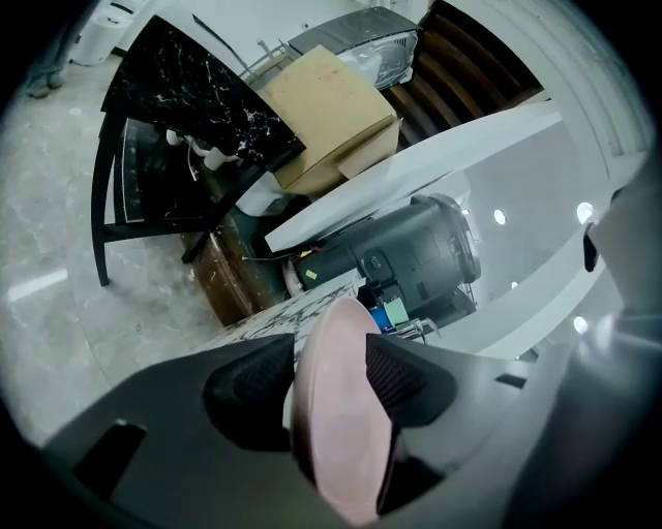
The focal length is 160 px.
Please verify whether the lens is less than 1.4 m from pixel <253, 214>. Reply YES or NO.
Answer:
YES
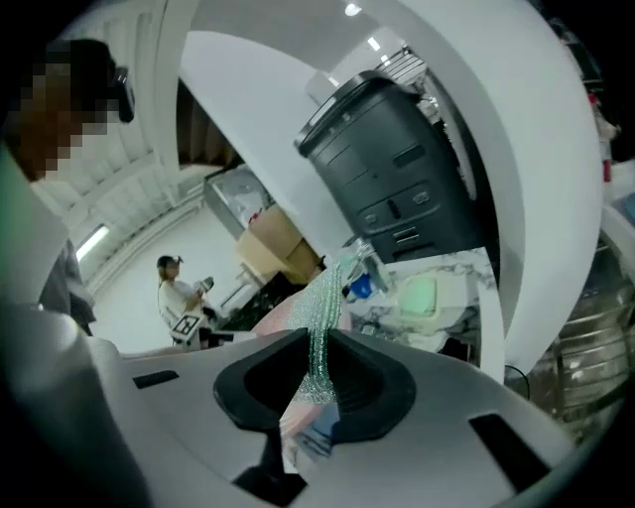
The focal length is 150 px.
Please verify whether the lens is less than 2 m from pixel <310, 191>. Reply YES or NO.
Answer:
YES
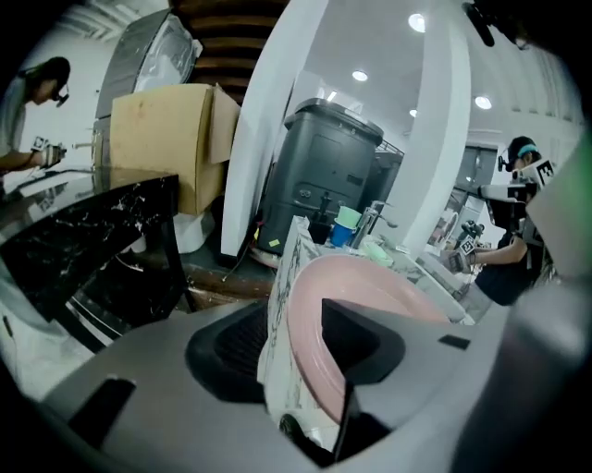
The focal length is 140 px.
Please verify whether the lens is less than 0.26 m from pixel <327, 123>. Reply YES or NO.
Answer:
NO
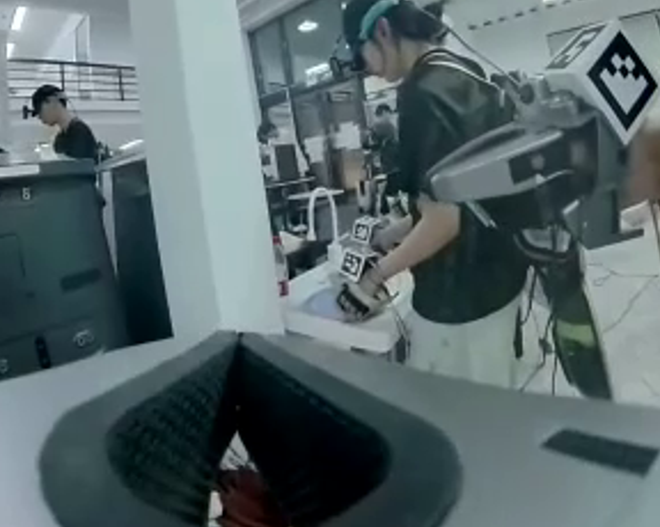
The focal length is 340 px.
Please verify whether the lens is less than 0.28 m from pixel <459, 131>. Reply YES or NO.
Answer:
NO
